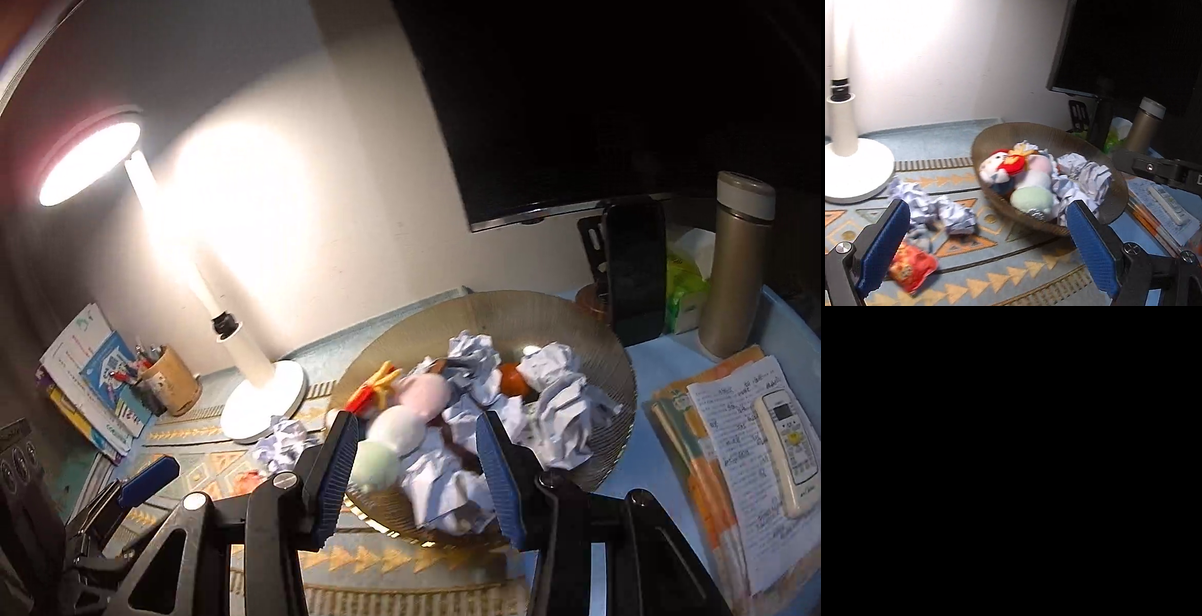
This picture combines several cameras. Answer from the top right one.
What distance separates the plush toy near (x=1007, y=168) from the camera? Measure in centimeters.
Around 28.0 centimeters.

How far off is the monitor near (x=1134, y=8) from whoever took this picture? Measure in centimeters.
About 34.8 centimeters.

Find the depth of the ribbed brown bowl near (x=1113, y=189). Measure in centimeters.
The depth is 35.9 centimeters.

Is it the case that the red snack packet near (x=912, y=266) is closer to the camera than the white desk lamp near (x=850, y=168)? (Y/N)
Y

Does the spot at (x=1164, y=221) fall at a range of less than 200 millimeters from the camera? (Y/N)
N

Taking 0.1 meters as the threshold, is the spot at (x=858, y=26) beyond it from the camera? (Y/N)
Y

